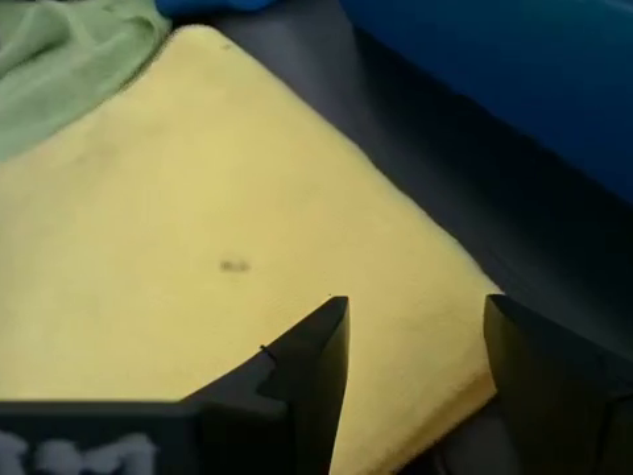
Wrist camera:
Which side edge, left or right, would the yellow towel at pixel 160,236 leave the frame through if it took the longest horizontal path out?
Right
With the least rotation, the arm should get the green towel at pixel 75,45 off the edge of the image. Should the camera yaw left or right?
Right
